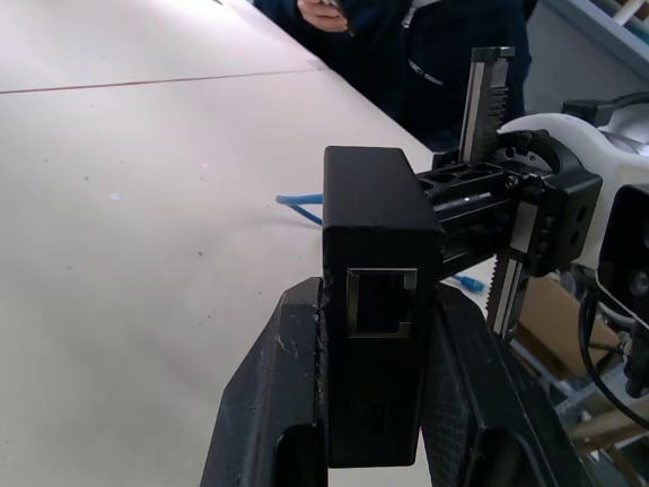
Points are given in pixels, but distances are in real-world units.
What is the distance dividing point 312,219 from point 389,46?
26.23 inches

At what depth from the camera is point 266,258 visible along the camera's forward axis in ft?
1.000

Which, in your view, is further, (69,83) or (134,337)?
(69,83)

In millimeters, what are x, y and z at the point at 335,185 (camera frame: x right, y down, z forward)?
(2, -12, 93)

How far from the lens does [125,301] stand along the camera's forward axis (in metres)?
0.219

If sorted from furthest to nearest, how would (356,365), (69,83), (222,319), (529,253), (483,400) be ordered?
1. (69,83)
2. (222,319)
3. (529,253)
4. (356,365)
5. (483,400)

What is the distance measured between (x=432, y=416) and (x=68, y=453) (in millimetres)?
148

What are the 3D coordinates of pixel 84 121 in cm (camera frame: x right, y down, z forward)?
(-16.3, -8.3, 30.2)

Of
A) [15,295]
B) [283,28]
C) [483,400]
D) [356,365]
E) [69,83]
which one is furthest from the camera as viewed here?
[283,28]

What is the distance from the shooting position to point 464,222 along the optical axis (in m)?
0.134

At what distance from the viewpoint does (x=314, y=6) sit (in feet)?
2.351

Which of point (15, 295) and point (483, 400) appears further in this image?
point (15, 295)

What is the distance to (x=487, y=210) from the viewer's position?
0.458 feet

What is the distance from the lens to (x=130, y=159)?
0.300m

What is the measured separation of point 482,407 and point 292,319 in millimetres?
33

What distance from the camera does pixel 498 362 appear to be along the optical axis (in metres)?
0.067

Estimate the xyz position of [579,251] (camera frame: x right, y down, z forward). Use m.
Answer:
(0.091, 0.003, 0.157)

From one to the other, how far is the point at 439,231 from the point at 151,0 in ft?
1.914

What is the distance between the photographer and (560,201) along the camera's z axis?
5.48 inches

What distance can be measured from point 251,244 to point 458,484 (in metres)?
0.254

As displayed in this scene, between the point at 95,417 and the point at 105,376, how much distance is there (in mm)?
18

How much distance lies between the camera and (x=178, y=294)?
0.791ft

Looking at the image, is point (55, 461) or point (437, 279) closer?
point (437, 279)
